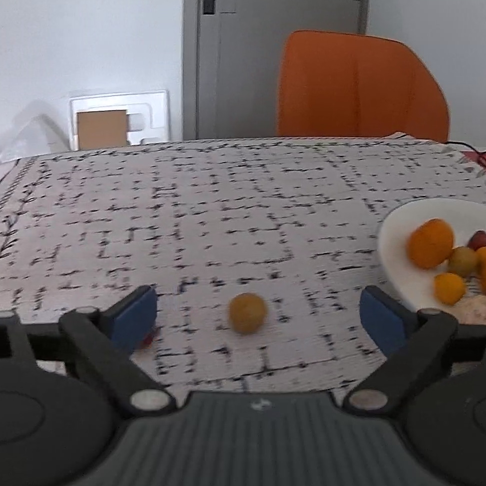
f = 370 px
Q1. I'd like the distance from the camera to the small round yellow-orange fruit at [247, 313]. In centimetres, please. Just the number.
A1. 22.8

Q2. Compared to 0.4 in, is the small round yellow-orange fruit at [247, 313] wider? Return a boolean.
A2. true

